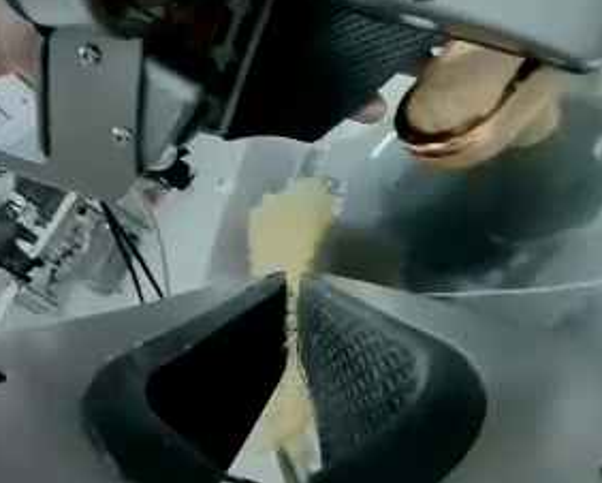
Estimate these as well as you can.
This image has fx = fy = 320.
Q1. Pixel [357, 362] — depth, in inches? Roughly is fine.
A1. 3 in

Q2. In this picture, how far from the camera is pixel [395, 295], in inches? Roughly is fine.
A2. 3 in

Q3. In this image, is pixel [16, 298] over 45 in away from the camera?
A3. Yes

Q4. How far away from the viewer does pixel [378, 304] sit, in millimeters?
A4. 78 mm

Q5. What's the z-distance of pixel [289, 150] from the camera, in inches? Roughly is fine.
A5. 11 in

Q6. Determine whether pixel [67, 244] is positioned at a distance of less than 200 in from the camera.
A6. Yes

